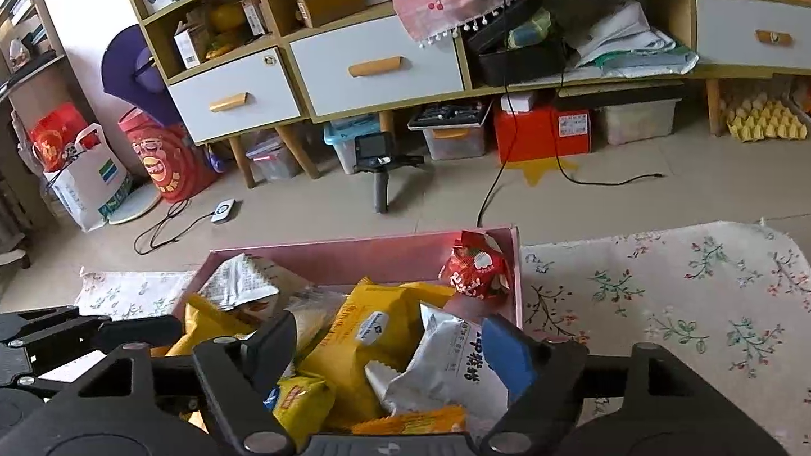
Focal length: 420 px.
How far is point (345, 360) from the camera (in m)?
0.21
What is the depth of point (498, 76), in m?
0.82
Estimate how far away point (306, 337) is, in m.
0.25
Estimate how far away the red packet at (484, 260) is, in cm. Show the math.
Real size ≈ 3.6 cm
Endpoints: (468, 295), (493, 241)
Size in the image = √((493 − 468)² + (295 − 241)²) = 60 px
Distance = focal length × real size / size in the image = 420 × 3.6 / 60 = 25.2 cm
